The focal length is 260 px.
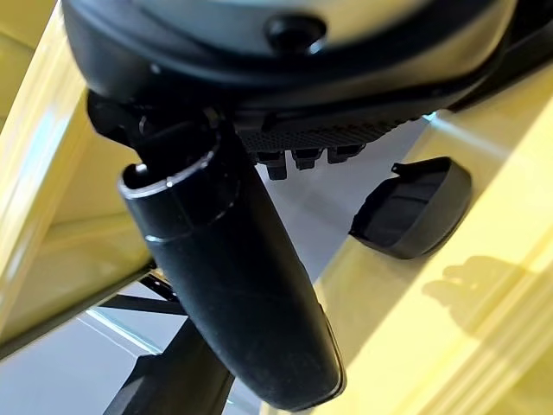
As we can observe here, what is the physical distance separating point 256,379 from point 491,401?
248 millimetres

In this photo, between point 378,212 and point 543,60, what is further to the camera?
point 378,212

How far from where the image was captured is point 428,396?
0.716 feet

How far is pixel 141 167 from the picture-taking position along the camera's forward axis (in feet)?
0.199

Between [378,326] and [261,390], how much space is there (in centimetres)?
28.8

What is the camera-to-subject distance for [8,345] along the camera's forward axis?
31.2 cm

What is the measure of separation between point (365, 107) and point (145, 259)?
685 mm

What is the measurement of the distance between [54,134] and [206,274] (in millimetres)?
227

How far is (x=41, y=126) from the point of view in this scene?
0.681 feet

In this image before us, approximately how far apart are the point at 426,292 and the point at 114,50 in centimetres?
32.8

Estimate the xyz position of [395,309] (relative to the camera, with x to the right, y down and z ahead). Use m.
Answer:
(0.145, 0.112, 0.317)

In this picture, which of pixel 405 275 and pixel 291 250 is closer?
pixel 291 250

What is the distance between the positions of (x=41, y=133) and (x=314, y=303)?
0.254 metres

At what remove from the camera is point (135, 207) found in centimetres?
6.1

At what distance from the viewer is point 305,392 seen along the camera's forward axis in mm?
89

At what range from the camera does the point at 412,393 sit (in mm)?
232

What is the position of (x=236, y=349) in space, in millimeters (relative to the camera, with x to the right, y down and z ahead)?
(-12, 40, 79)

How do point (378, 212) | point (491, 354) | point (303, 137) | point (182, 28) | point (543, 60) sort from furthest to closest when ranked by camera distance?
point (378, 212)
point (543, 60)
point (491, 354)
point (303, 137)
point (182, 28)

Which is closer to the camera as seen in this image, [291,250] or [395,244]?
[291,250]

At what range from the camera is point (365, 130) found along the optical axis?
0.239 feet

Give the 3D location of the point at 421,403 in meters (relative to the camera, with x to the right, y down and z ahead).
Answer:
(0.123, 0.158, 0.221)

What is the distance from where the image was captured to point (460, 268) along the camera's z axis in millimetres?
262

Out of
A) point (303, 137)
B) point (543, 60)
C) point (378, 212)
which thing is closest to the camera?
point (303, 137)
